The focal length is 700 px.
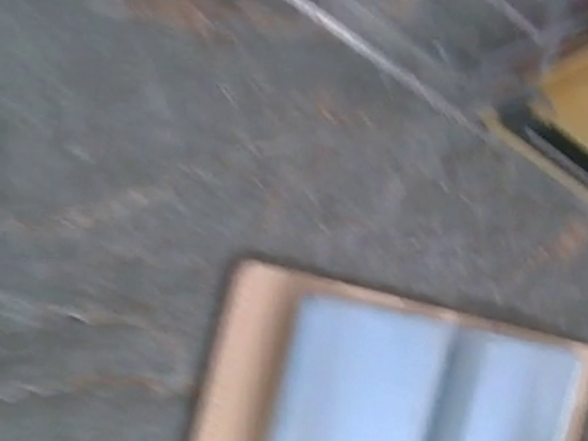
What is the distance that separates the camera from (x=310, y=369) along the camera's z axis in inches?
8.21

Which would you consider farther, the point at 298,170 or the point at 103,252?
the point at 298,170

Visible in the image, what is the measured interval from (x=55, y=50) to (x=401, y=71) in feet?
0.34

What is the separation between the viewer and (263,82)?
20.3 cm

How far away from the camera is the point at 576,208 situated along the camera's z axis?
26.2cm

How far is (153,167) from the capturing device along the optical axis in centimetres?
19.1

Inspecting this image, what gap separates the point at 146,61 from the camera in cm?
18.8

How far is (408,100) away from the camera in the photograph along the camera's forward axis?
22.5 centimetres

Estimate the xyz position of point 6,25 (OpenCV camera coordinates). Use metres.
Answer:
(-0.069, -0.047, 0.173)

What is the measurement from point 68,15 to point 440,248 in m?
0.13

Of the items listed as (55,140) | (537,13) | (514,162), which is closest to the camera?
(55,140)

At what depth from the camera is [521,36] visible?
0.735ft

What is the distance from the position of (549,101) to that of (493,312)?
76 millimetres

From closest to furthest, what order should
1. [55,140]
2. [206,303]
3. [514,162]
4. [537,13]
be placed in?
[55,140] < [206,303] < [537,13] < [514,162]

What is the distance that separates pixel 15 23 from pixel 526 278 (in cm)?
18.6

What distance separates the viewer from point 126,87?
0.19 meters

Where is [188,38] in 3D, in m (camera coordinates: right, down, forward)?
(-0.028, -0.049, 0.193)

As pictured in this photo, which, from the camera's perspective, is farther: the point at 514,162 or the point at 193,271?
the point at 514,162

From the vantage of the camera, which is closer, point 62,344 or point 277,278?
point 62,344

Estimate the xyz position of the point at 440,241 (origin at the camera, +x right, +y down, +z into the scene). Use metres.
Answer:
(0.049, 0.007, 0.235)

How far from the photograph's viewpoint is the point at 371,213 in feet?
0.73

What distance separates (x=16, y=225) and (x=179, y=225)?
0.139 feet

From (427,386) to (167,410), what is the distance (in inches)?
3.42
